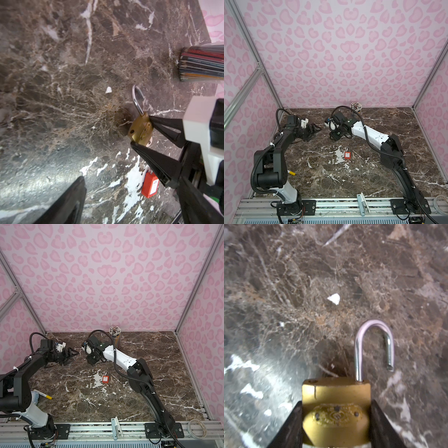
quick check: the brass padlock located at [138, 133] left or right of the tool tip
Answer:
Going by the photo, right.
Would the gripper still be short of the brass padlock located at [138, 133] after advancing 6.6 cm in the direction it points? (Y/N)
Answer:
Y
